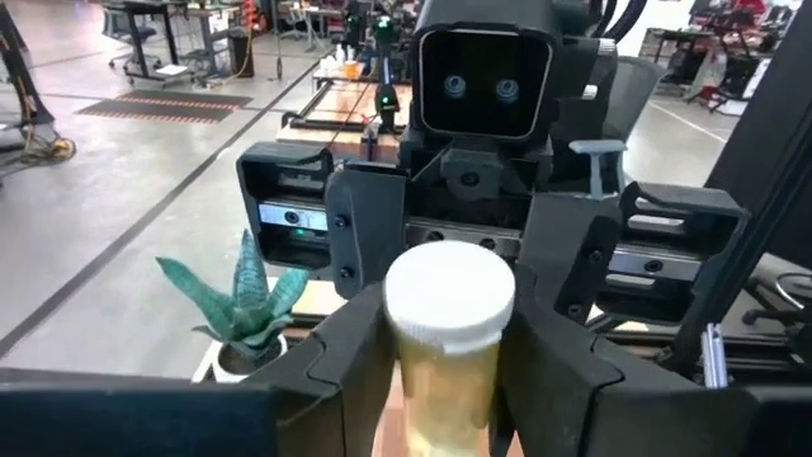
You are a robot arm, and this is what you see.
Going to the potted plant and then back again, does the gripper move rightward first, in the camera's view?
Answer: No.
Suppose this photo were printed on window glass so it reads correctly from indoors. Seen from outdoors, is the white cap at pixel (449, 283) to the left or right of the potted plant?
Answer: Left.
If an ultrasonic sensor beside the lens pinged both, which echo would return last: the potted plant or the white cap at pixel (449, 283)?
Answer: The potted plant.
